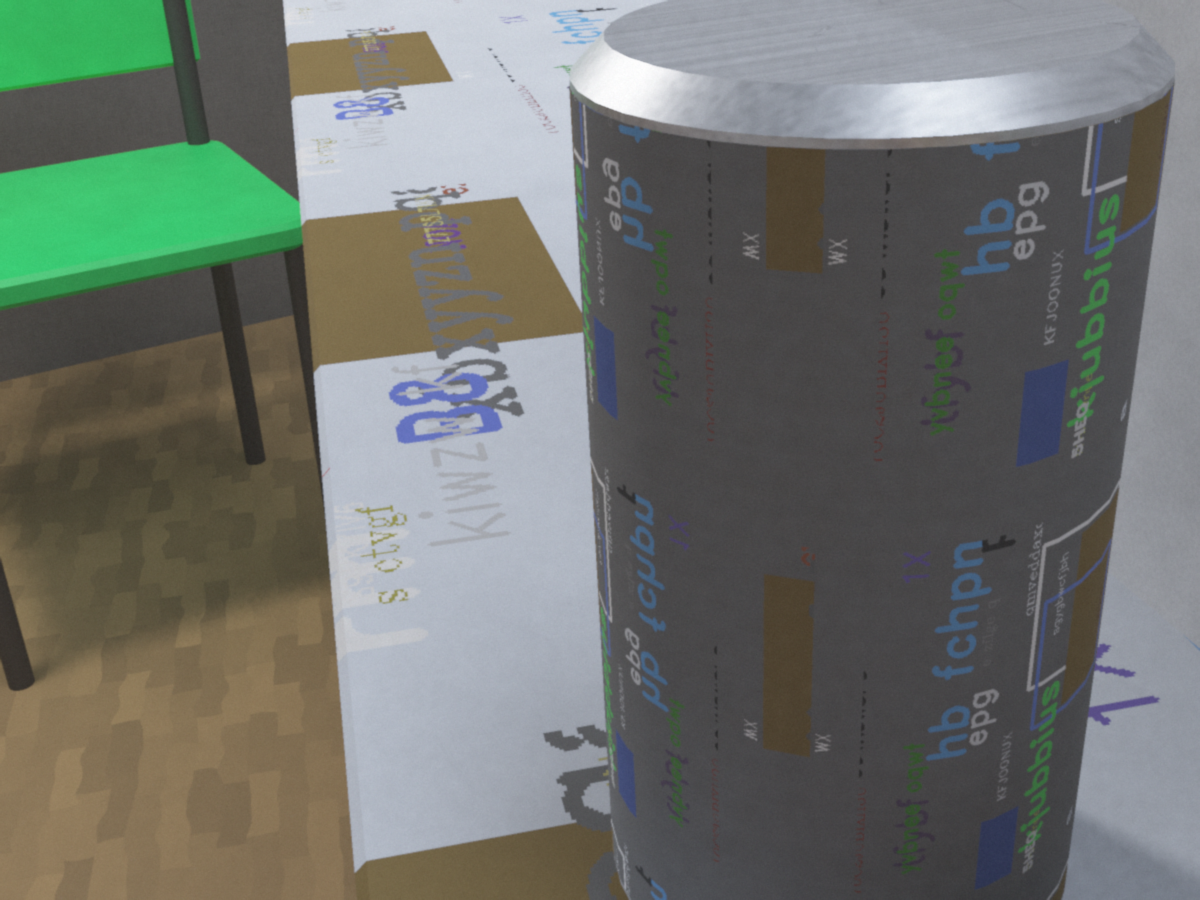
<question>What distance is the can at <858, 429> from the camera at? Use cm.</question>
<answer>14</answer>
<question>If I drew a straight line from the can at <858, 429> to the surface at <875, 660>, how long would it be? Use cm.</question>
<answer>3</answer>
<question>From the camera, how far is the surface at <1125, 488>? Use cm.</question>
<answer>27</answer>
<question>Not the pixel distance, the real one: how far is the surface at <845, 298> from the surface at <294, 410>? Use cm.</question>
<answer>210</answer>
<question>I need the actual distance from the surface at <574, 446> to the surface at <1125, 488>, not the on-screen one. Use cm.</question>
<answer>13</answer>
